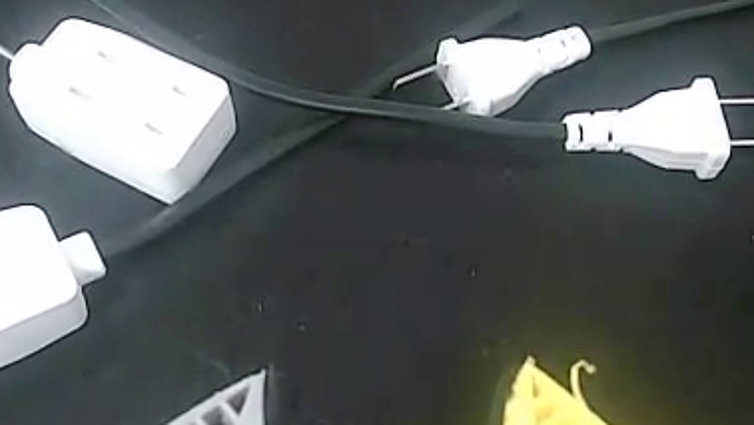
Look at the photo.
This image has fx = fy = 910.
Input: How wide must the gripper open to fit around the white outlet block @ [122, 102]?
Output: 3.2 centimeters.
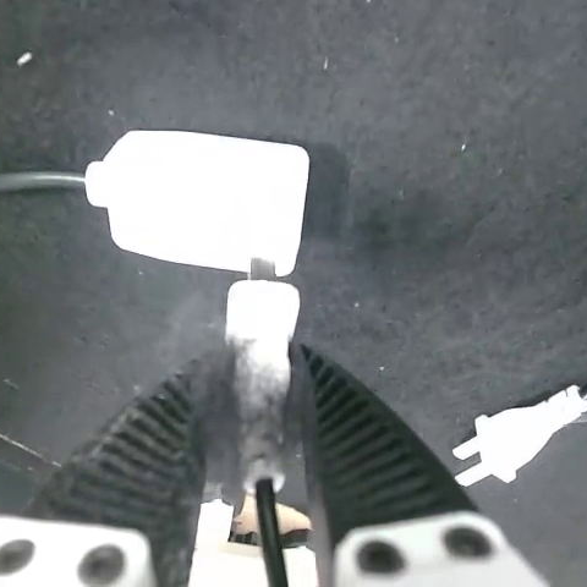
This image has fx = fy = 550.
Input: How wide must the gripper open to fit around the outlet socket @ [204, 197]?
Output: 3.3 centimeters.
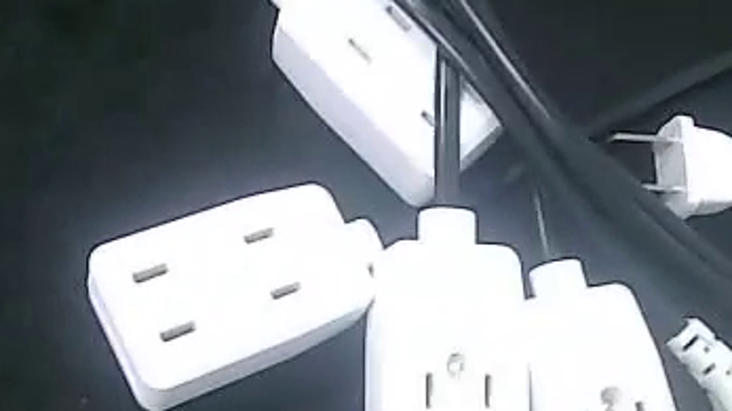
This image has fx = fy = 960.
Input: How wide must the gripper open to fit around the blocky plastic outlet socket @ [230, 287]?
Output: 3.1 centimeters.
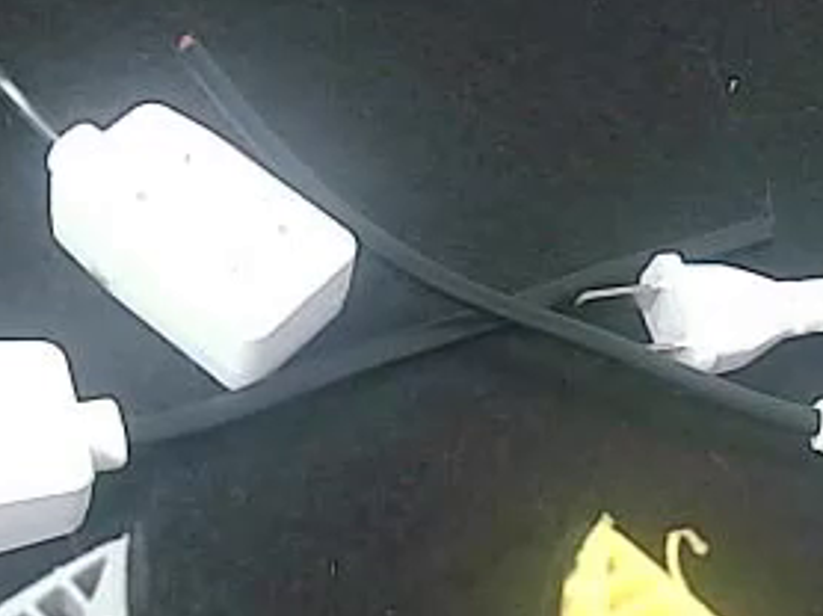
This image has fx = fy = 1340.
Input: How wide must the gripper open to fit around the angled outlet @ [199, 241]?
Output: 3.3 centimeters.
